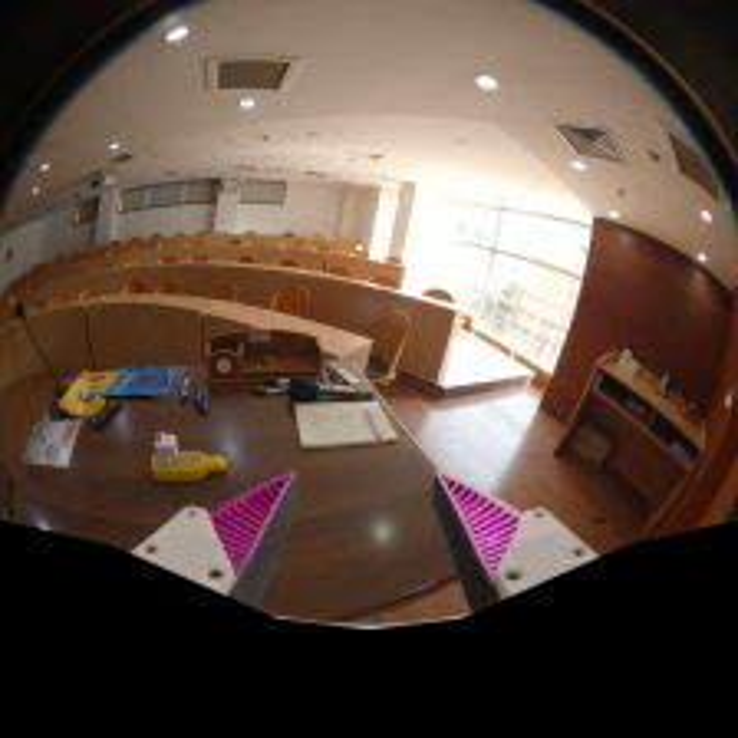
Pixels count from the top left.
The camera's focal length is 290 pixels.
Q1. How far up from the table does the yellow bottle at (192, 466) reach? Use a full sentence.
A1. As it sits, the yellow bottle at (192, 466) is 0.036 m tall.

